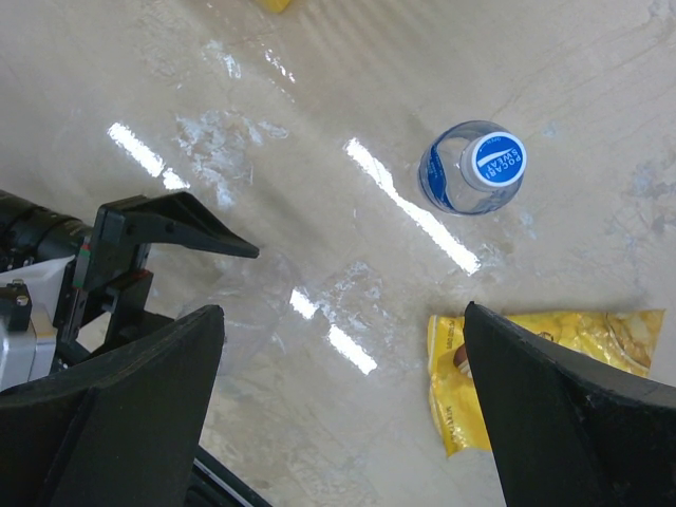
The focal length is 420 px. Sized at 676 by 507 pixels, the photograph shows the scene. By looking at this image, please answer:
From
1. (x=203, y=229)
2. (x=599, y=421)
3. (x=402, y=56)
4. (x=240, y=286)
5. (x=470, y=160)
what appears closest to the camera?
(x=599, y=421)

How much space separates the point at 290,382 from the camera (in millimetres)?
472

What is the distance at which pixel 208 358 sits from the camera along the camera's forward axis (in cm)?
13.3

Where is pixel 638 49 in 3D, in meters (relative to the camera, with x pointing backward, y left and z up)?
(-0.403, -0.287, 0.207)

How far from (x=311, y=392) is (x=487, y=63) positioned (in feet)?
1.296

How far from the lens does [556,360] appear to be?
0.089m

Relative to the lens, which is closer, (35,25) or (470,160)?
(470,160)

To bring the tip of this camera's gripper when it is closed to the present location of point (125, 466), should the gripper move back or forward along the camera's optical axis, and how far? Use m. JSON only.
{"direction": "back", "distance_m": 0.065}

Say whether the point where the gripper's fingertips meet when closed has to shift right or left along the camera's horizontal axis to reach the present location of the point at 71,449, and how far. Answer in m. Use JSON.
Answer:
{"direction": "left", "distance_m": 0.044}

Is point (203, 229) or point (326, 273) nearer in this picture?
point (203, 229)

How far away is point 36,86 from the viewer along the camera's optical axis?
0.422 metres

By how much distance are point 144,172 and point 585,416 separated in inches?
18.10

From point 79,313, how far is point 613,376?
311 mm

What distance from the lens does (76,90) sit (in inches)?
16.61

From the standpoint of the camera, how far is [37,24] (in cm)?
41.2

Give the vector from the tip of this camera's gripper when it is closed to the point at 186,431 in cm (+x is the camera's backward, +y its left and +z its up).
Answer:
(3.5, 4.3, -3.0)

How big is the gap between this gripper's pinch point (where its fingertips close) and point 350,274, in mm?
299

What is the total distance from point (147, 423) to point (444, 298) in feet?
1.274

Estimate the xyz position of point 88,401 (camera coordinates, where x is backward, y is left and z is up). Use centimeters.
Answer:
(-7.2, 4.5, -2.5)

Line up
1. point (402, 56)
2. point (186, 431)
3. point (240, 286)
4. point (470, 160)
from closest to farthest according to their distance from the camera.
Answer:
1. point (186, 431)
2. point (470, 160)
3. point (402, 56)
4. point (240, 286)

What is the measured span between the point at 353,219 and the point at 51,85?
340 mm

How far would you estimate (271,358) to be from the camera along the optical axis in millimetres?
467

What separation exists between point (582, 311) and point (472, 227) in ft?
0.505

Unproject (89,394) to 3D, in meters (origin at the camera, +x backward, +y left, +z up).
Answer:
(-0.073, 0.045, -0.024)

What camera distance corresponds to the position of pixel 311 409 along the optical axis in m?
0.477

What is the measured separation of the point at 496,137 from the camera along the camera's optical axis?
0.722ft

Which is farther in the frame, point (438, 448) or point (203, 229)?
point (438, 448)
